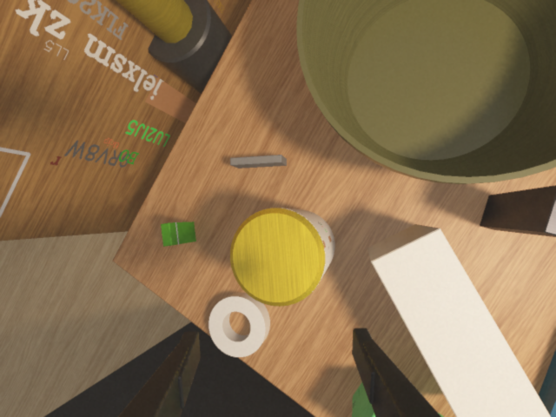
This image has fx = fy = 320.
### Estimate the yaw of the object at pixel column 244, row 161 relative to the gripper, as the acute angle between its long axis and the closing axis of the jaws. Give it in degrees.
0°

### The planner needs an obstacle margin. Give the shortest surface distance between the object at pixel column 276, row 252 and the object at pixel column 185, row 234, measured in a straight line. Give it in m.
0.085 m

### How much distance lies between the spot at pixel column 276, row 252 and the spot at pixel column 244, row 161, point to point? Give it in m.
0.131 m

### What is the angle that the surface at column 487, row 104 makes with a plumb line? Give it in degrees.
90°

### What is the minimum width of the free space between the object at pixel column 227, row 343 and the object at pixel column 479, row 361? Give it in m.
0.126 m

